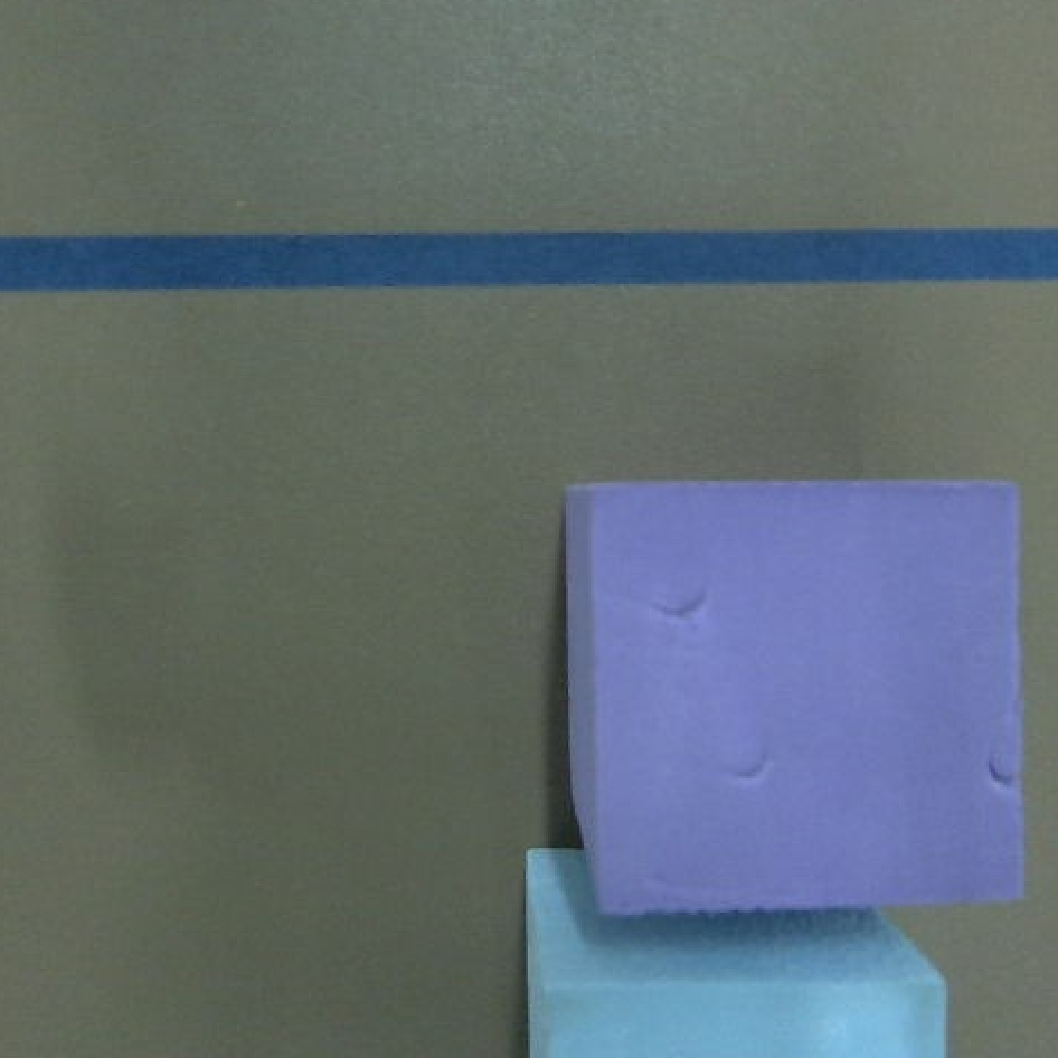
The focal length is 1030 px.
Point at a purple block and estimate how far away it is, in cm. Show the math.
Position in the image: (795, 654)
Endpoints: (792, 484), (796, 907)
Apparent size = sqrt((796 - 792)**2 + (907 - 484)**2) = 423 px
Real size ~ 6.0 cm
Distance = focal length * real size / apparent size = 1030 * 6.0 / 423 = 14.6 cm
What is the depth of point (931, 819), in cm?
14.7
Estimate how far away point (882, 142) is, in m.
0.204
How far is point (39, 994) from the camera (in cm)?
20.0
